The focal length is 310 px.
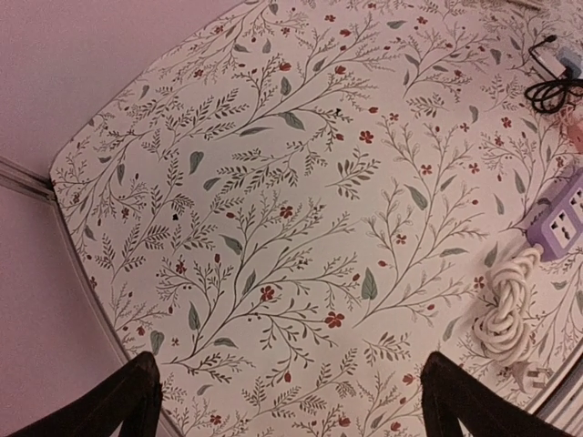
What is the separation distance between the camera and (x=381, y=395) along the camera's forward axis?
27.9 cm

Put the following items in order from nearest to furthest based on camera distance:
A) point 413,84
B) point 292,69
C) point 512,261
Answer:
1. point 512,261
2. point 413,84
3. point 292,69

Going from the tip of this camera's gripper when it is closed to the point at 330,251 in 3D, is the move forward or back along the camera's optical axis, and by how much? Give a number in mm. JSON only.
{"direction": "forward", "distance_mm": 231}

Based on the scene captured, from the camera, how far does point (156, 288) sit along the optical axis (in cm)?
34.0

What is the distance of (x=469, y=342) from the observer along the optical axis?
0.909 ft

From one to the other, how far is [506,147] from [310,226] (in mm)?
270

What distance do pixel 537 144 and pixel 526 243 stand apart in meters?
0.139

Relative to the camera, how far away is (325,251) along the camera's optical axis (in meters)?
0.324

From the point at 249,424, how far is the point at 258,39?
1.654ft

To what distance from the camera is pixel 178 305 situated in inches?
13.05

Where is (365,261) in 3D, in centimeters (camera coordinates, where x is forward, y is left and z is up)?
(31.5, -8.0, -5.0)

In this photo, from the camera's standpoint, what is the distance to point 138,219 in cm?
36.5

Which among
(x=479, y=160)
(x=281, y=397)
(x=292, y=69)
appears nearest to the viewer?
(x=281, y=397)

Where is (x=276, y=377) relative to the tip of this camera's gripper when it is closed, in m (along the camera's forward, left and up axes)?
(0.206, 0.014, -0.121)

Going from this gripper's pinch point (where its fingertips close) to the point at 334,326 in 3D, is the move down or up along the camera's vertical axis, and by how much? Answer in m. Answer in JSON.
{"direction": "down", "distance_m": 0.063}

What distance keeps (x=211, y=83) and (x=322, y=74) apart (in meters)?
0.153

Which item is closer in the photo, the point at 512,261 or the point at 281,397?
the point at 512,261

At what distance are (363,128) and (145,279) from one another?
1.044 ft

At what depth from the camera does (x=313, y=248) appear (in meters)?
0.326

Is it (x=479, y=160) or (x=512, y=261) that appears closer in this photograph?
(x=512, y=261)

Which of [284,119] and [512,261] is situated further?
[284,119]

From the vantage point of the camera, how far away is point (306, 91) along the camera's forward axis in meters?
0.373

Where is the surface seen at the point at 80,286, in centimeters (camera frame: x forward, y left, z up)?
(38.9, 31.4, -10.9)

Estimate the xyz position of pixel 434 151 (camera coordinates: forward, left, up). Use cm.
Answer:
(33.2, -17.1, 7.3)

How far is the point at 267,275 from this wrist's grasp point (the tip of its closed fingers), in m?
0.235

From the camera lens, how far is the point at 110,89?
0.411m

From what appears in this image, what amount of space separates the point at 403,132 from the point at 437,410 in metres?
0.321
